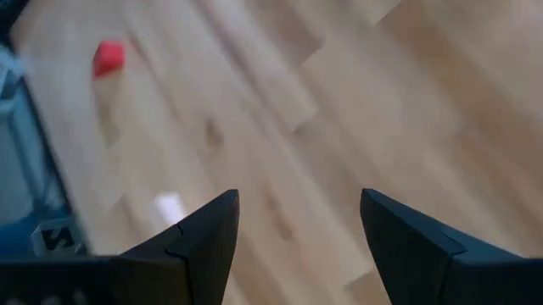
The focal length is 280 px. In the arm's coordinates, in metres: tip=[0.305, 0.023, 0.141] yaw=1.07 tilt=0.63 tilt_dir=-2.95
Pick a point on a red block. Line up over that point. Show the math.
Red block: pixel (108, 60)
Going straight down, the gripper lands at: (360, 192)
Error right in the picture: about -0.313 m
Error up in the picture: about 0.170 m
Picture right, in the arm's axes = (cos(yaw), sin(yaw)) = (cos(1.07), sin(1.07)) = (0.480, 0.877)
Picture up, in the arm's axes = (-sin(yaw), cos(yaw)) = (-0.877, 0.480)
Move = error right * picture right + error up * picture up = -0.313 * (0.480, 0.877) + 0.170 * (-0.877, 0.480) = (-0.299, -0.193) m
Goal = tip + move = (0.305, 0.023) + (-0.299, -0.193) = (0.006, -0.170) m
Length of the move = sqrt((-0.299)^2 + (-0.193)^2) = 0.356 m
Lined up before the move (within 0.02 m)? 0.356 >= 0.02, so no
